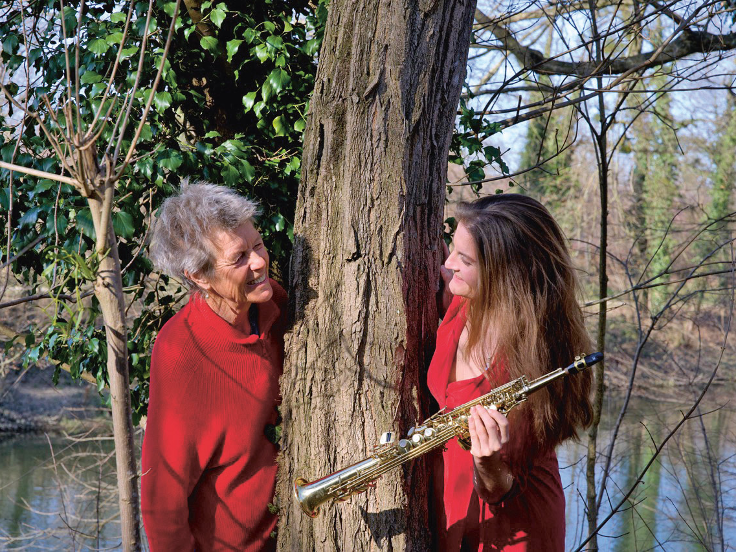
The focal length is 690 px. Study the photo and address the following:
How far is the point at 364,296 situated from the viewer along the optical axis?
2236 millimetres

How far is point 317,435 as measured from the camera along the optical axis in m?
2.25

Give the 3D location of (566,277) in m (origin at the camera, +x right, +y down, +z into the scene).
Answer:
(0.65, 0.01, 2.28)

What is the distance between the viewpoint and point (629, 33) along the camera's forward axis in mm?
3783

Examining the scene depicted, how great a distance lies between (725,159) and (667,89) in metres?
21.2

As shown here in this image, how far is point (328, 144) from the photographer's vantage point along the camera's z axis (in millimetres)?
2298

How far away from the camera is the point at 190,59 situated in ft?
10.4

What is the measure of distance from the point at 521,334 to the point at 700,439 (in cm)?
1118

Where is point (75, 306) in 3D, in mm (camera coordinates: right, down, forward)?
(-1890, 197, 4476)

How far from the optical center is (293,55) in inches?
122

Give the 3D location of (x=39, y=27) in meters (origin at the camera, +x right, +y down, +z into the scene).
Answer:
(-1.77, -1.33, 3.72)

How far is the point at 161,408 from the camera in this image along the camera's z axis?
230 centimetres

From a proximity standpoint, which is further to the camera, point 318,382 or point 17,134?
point 17,134

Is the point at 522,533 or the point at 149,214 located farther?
the point at 149,214

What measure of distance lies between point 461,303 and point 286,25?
1594mm

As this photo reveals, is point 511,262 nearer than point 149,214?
Yes

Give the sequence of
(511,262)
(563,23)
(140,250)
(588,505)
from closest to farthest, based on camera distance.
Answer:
1. (511,262)
2. (140,250)
3. (588,505)
4. (563,23)

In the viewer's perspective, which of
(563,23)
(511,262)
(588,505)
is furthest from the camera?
(563,23)

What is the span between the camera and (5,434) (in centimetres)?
1401

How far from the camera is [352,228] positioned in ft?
7.34

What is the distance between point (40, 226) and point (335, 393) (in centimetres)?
187

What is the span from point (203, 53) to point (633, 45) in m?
6.80

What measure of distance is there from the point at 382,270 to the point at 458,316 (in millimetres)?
312
